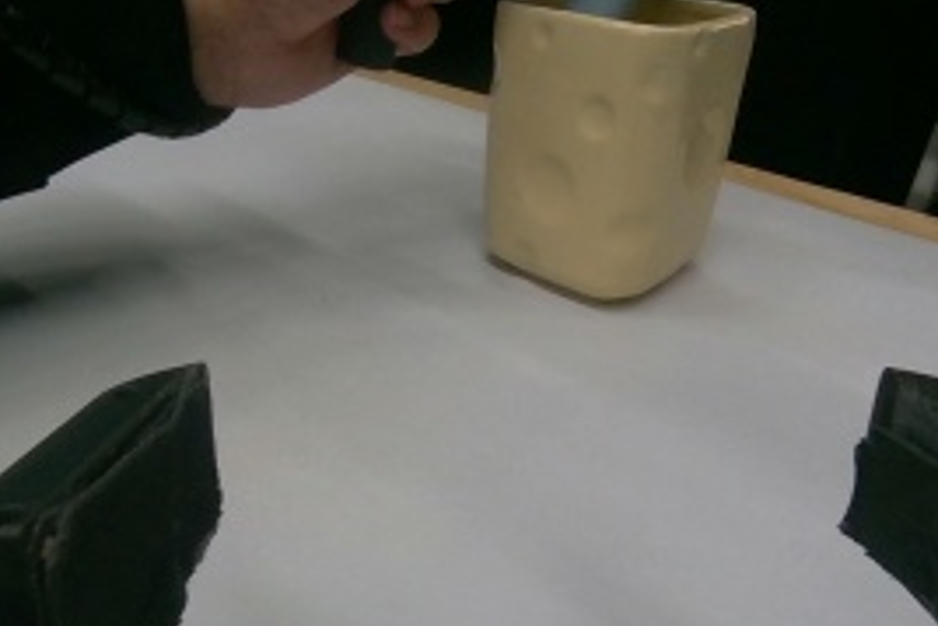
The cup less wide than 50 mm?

No

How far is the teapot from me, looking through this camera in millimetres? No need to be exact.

Teapot not visible

